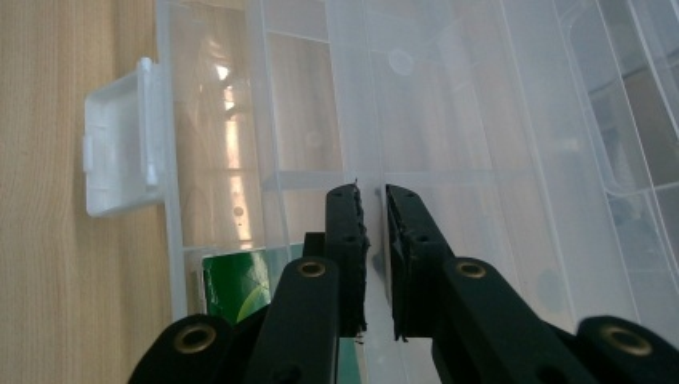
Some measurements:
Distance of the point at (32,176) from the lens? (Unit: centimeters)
20.6 cm.
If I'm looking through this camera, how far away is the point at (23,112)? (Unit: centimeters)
21.2 cm.
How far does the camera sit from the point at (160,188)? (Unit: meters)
0.153 m.
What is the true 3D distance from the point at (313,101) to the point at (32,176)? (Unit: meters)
0.174 m.
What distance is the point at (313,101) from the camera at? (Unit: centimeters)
22.7 cm.
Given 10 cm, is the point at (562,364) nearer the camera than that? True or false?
True.
